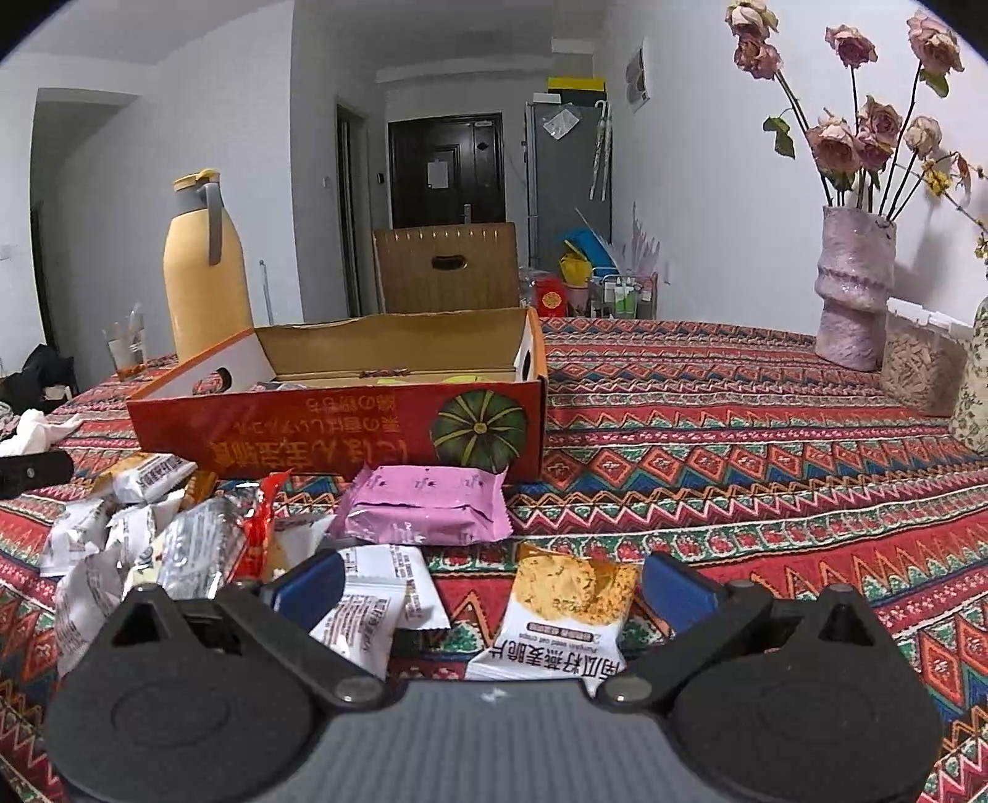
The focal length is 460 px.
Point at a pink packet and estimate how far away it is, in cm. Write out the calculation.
Position in the image: (427, 504)
Edges: (340, 503), (506, 508)
Apparent size = √((506 − 340)² + (508 − 503)²) = 166 px
Real size ≈ 8.9 cm
Depth = focal length × real size / apparent size = 460 × 8.9 / 166 = 24.7 cm
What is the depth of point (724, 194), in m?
1.13
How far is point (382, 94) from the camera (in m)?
3.61
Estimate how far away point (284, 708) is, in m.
0.05
